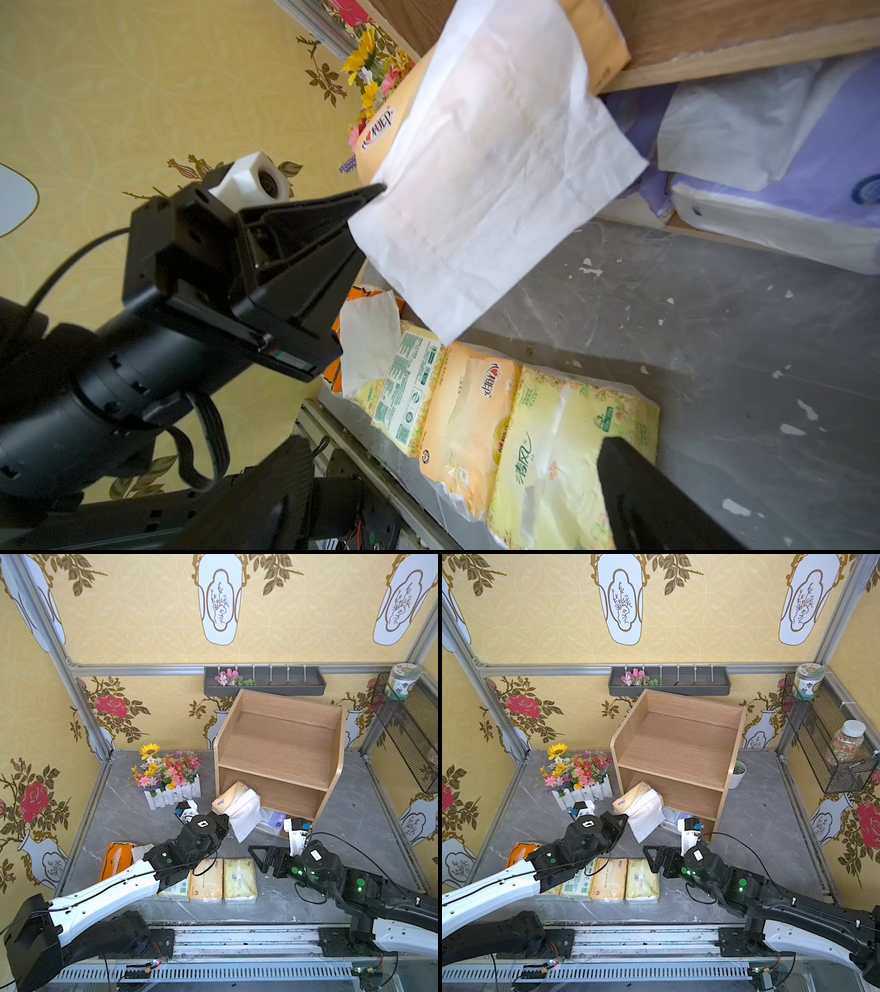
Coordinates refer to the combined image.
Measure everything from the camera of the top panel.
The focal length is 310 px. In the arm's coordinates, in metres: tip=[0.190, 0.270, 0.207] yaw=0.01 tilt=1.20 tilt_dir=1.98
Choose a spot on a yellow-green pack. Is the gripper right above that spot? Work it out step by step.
Yellow-green pack: at (570, 453)
Going straight down, the gripper lands at: (658, 476)
Error right in the picture ≈ -0.034 m
Error up in the picture ≈ 0.013 m
Picture right, in the arm's axes = (cos(yaw), sin(yaw)) = (cos(0.01), sin(0.01)) = (1.000, 0.010)
Picture up, in the arm's axes = (-sin(yaw), cos(yaw)) = (-0.010, 1.000)
Move = error right × picture right + error up × picture up = -0.034 × (1.000, 0.010) + 0.013 × (-0.010, 1.000) = (-0.034, 0.013) m
Target = tip + move = (0.190, 0.270) + (-0.034, 0.013) = (0.156, 0.283) m
Distance to move = √((-0.034)² + 0.013²) = 0.036 m
Lined up (within 0.02 m)? 0.036 ≥ 0.02, so no
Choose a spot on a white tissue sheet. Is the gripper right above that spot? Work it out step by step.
White tissue sheet: at (491, 190)
Going straight down, the gripper lands at: (658, 476)
Error right in the picture ≈ 0.021 m (measured parallel to the ground, though from here the point appears left of the landing spot)
Error up in the picture ≈ 0.094 m
Picture right, in the arm's axes = (cos(yaw), sin(yaw)) = (cos(0.01), sin(0.01)) = (1.000, 0.010)
Picture up, in the arm's axes = (-sin(yaw), cos(yaw)) = (-0.010, 1.000)
Move = error right × picture right + error up × picture up = 0.021 × (1.000, 0.010) + 0.094 × (-0.010, 1.000) = (0.020, 0.094) m
Target = tip + move = (0.190, 0.270) + (0.020, 0.094) = (0.210, 0.364) m
Distance to move = √(0.020² + 0.094²) = 0.096 m
Lined up (within 0.02 m)? 0.096 ≥ 0.02, so no
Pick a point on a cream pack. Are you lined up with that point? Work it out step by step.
Cream pack: at (472, 410)
Going straight down, the gripper lands at: (658, 476)
Error right in the picture ≈ -0.119 m
Error up in the picture ≈ 0.049 m
Picture right, in the arm's axes = (cos(yaw), sin(yaw)) = (cos(0.01), sin(0.01)) = (1.000, 0.010)
Picture up, in the arm's axes = (-sin(yaw), cos(yaw)) = (-0.010, 1.000)
Move = error right × picture right + error up × picture up = -0.119 × (1.000, 0.010) + 0.049 × (-0.010, 1.000) = (-0.119, 0.048) m
Target = tip + move = (0.190, 0.270) + (-0.119, 0.048) = (0.071, 0.318) m
Distance to move = √((-0.119)² + 0.048²) = 0.128 m
Lined up (within 0.02 m)? 0.128 ≥ 0.02, so no
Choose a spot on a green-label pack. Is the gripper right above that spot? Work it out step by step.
Green-label pack: at (409, 380)
Going straight down, the gripper lands at: (658, 476)
Error right in the picture ≈ -0.203 m
Error up in the picture ≈ 0.087 m
Picture right, in the arm's axes = (cos(yaw), sin(yaw)) = (cos(0.01), sin(0.01)) = (1.000, 0.010)
Picture up, in the arm's axes = (-sin(yaw), cos(yaw)) = (-0.010, 1.000)
Move = error right × picture right + error up × picture up = -0.203 × (1.000, 0.010) + 0.087 × (-0.010, 1.000) = (-0.204, 0.085) m
Target = tip + move = (0.190, 0.270) + (-0.204, 0.085) = (-0.014, 0.355) m
Distance to move = √((-0.204)² + 0.085²) = 0.221 m
Lined up (within 0.02 m)? 0.221 ≥ 0.02, so no
